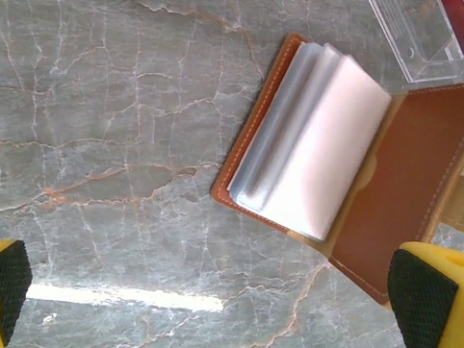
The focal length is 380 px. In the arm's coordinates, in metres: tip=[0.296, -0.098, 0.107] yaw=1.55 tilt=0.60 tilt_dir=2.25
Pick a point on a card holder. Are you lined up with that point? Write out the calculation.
Card holder: pixel (432, 127)
Spot straight below the gripper: (115, 179)
Error right in the picture ≈ 0.134 m
Error up in the picture ≈ 0.023 m
Picture right, in the arm's axes = (cos(yaw), sin(yaw)) = (cos(1.55), sin(1.55)) = (0.021, 1.000)
Picture up, in the arm's axes = (-sin(yaw), cos(yaw)) = (-1.000, 0.021)
Move = error right × picture right + error up × picture up = 0.134 × (0.021, 1.000) + 0.023 × (-1.000, 0.021) = (-0.020, 0.134) m
Goal = tip + move = (0.296, -0.098) + (-0.020, 0.134) = (0.276, 0.036) m
Length of the move = √((-0.020)² + 0.134²) = 0.135 m
Lined up (within 0.02 m)? 0.135 ≥ 0.02, so no
